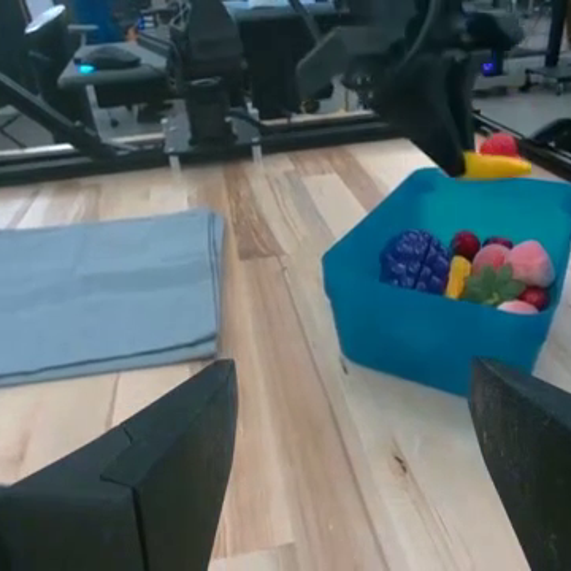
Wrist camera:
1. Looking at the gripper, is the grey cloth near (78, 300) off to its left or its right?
left
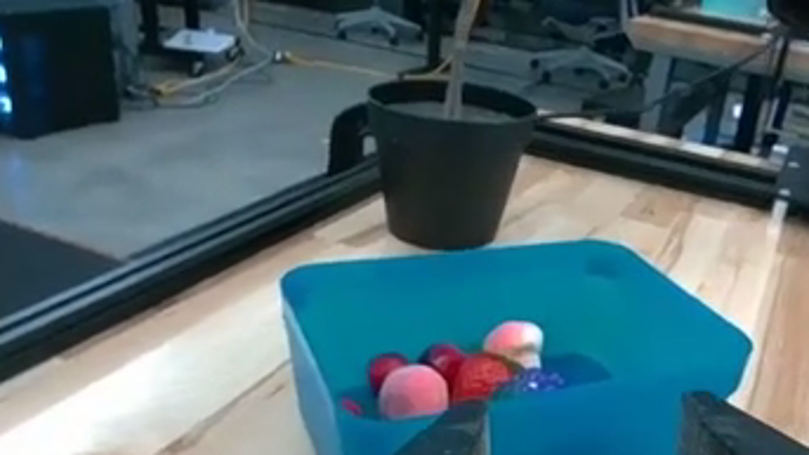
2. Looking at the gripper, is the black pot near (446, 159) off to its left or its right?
left
